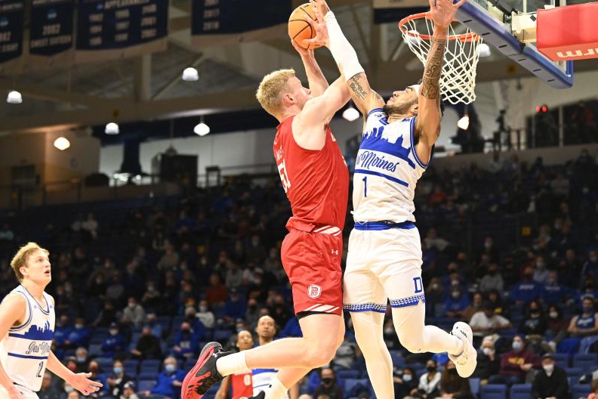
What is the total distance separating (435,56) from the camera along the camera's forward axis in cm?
581

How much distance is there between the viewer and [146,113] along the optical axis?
2712cm

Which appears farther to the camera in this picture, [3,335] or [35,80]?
[35,80]

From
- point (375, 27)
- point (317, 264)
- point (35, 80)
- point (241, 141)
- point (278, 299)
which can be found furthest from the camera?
point (241, 141)

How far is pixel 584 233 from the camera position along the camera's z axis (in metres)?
21.3

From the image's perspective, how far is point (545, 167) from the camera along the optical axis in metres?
24.9

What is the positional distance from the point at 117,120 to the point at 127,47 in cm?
823

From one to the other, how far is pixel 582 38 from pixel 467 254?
15.3 m

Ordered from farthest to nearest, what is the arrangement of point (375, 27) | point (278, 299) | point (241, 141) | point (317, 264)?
point (241, 141)
point (375, 27)
point (278, 299)
point (317, 264)

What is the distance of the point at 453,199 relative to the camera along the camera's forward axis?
24.0m

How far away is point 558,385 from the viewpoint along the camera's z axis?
47.9 ft

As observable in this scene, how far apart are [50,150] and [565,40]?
2761 centimetres

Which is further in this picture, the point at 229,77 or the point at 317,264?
the point at 229,77

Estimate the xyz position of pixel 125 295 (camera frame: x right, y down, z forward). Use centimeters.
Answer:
(-428, 238, 2350)

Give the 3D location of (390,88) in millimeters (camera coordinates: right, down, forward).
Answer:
(2378, -2886, 24565)

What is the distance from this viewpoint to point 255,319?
19.6 meters

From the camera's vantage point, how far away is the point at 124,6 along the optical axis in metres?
19.4

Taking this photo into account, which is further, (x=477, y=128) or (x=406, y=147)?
(x=477, y=128)

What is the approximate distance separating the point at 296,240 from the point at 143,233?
21.4 meters

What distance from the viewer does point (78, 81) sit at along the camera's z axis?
29.6 m

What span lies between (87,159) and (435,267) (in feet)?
55.0

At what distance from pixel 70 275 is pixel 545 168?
1298 centimetres

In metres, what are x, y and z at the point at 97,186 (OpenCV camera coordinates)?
(-6.83, -0.45, 32.22)
